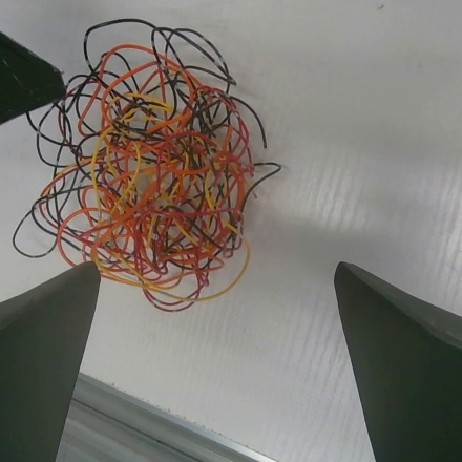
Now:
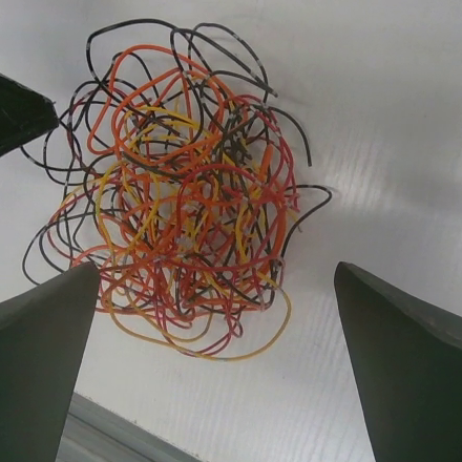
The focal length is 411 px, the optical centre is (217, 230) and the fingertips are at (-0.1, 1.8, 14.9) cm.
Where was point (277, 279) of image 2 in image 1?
[238, 230]
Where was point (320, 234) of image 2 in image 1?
[272, 200]
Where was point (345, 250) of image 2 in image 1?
[294, 214]
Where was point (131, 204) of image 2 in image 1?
[112, 179]
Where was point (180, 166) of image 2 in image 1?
[156, 139]
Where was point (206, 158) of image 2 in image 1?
[178, 131]
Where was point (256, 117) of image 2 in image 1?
[220, 102]
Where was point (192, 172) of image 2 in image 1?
[167, 139]
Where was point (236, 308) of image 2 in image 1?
[204, 262]
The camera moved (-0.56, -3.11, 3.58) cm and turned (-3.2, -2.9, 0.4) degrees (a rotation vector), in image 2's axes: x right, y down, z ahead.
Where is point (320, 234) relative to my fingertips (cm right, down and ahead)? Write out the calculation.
Match in image 1: (272, 200)
Lens distortion: small
Corrected for the turn = (272, 200) rotated by (3.2, 2.9, -0.4) degrees = (293, 176)
Parallax in y = 176 - 234 = -58 px
Pixels from centre = 176 - 230 = -54 px
Depth = (focal length * move down - pixels from centre * move ahead) / parallax = (411 * (-3.11) - (-54) * 3.58) / (-58) = (-1278.21 - (-193.32)) / (-58) = -1084.89 / (-58) = 18.7 cm
Right of the camera = (x - centre x) * depth / focal length = (320 - 217) * 18.7 / 411 = 4.7 cm
Down from the camera = (y - centre y) * depth / focal length = (234 - 230) * 18.7 / 411 = 0.2 cm
From the fingertips = (right, down, depth) - fingertips = (4.7, 0.2, 18.7) - (-0.1, 1.8, 14.9) = (4.8, -1.6, 3.8) cm
If I closed now, would that point be between the fingertips? no
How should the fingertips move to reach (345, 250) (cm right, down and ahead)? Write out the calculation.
Match in image 1: (294, 214)
Lens distortion: small
Corrected for the turn = (294, 214) rotated by (3.2, 2.9, -0.4) degrees = (316, 190)
Parallax in y = 190 - 250 = -60 px
Pixels from centre = 190 - 230 = -40 px
Depth = (focal length * move down - pixels from centre * move ahead) / parallax = (411 * (-3.11) - (-40) * 3.58) / (-60) = (-1278.21 - (-143.2)) / (-60) = -1135.01 / (-60) = 18.9 cm
Right of the camera = (x - centre x) * depth / focal length = (345 - 217) * 18.9 / 411 = 5.9 cm
Down from the camera = (y - centre y) * depth / focal length = (250 - 230) * 18.9 / 411 = 0.9 cm
From the fingertips = (right, down, depth) - fingertips = (5.9, 0.9, 18.9) - (-0.1, 1.8, 14.9) = (6.0, -0.9, 4.0) cm
If I closed now, would that point be between the fingertips? no
